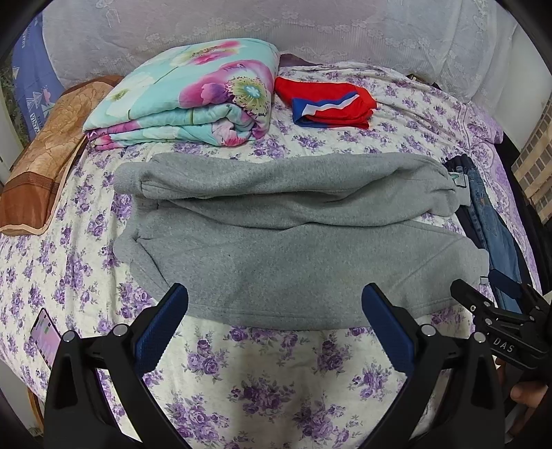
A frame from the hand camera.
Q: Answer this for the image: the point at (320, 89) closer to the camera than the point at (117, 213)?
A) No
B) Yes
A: A
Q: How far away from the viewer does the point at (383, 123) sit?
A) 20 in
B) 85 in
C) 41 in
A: A
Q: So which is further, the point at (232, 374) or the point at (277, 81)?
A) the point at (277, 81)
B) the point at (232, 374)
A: A
